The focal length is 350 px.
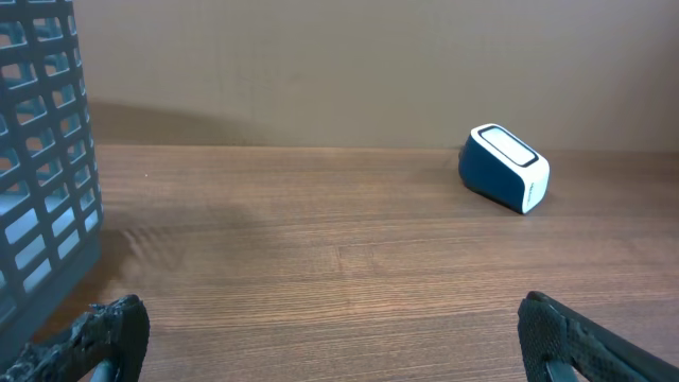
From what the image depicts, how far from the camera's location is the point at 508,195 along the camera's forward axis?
480 millimetres

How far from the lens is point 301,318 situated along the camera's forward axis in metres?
0.299

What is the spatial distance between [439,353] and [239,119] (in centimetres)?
47.2

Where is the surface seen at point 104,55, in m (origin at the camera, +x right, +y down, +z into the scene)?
(-0.350, -0.202, 0.505)

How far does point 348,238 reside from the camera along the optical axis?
40.3cm

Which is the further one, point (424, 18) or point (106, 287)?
point (424, 18)

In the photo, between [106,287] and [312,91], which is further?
[312,91]

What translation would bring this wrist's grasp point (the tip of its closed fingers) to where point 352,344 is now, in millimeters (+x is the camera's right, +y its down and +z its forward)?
(11, 91, 186)

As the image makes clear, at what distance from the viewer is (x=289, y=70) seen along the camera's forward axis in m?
0.554

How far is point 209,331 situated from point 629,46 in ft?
2.620

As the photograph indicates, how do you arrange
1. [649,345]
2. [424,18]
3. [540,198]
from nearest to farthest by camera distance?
[649,345], [540,198], [424,18]

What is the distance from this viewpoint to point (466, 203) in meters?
0.494

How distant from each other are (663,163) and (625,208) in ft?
0.970

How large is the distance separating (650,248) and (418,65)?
0.415 m

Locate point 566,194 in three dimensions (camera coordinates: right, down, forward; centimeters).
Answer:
(35.9, 0.4, 54.3)

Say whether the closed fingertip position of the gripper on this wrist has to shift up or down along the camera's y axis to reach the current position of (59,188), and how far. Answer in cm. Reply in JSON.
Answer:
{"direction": "up", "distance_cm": 3.7}

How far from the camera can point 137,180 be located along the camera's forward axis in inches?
18.64

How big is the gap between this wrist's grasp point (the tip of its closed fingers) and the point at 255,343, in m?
0.211

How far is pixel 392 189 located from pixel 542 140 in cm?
39.2

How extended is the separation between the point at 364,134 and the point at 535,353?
566 mm

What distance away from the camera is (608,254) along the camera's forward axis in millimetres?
416

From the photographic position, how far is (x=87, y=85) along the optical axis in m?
0.524

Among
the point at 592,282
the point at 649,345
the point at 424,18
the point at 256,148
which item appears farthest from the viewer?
the point at 256,148

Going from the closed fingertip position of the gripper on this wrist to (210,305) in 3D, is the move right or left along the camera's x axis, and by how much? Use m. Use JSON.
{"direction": "left", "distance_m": 0.114}

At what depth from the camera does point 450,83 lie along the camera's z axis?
1.976ft

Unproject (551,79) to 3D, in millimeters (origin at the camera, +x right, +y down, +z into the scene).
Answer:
(385, -207, 624)

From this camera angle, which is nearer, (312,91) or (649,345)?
(649,345)
